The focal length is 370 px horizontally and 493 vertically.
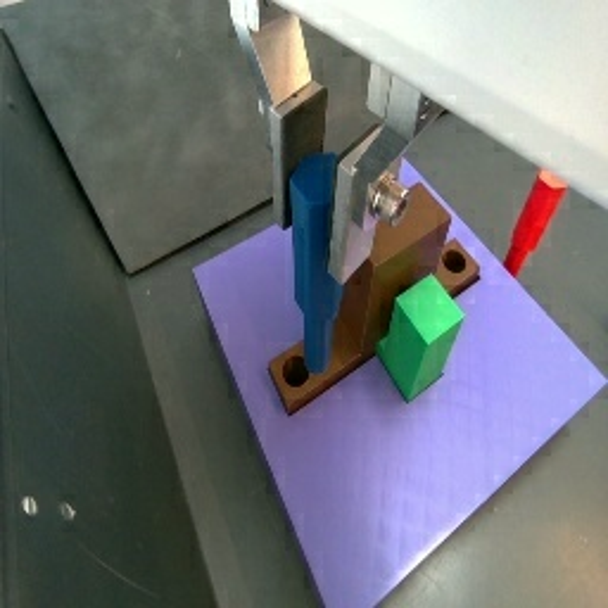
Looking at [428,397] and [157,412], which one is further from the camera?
[157,412]

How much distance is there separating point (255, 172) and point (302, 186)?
293 millimetres

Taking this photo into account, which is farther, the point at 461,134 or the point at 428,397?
the point at 461,134

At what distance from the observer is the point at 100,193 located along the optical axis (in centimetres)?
36.5

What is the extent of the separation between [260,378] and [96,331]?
128 mm

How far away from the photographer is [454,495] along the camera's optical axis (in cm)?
22.7

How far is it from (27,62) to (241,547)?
0.367m

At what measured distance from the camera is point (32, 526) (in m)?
0.152

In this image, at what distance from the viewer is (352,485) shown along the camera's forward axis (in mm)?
232

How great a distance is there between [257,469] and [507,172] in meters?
0.395

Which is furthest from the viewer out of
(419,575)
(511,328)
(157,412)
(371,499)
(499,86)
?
(157,412)

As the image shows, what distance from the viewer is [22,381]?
0.185 metres

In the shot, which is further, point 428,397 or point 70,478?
point 428,397

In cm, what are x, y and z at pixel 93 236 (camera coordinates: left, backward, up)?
(19.8, -36.0, 5.1)

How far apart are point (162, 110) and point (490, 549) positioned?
0.409 meters

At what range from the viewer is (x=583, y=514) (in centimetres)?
27.0

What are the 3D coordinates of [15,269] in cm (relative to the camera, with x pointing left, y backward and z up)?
(16.9, -22.1, 1.7)

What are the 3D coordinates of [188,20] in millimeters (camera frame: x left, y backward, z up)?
(111, -379, 221)

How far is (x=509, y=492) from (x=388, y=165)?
0.847ft

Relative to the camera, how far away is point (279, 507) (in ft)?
0.909

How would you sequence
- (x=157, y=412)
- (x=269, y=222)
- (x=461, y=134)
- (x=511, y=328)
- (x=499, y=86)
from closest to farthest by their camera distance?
(x=499, y=86), (x=511, y=328), (x=157, y=412), (x=269, y=222), (x=461, y=134)

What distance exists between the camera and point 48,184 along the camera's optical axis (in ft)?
1.040

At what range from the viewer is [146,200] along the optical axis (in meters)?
0.380
